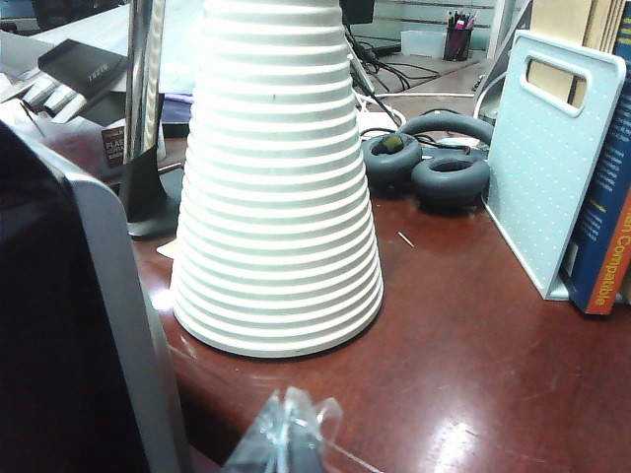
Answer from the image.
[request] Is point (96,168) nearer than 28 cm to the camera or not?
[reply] no
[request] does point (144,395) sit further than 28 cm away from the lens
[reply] no
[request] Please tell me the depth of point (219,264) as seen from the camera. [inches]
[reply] around 11.3 in
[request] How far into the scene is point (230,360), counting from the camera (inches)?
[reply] around 11.9 in
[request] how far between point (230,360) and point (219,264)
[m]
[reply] around 0.068 m
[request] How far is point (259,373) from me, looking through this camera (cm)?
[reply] around 29.3 cm
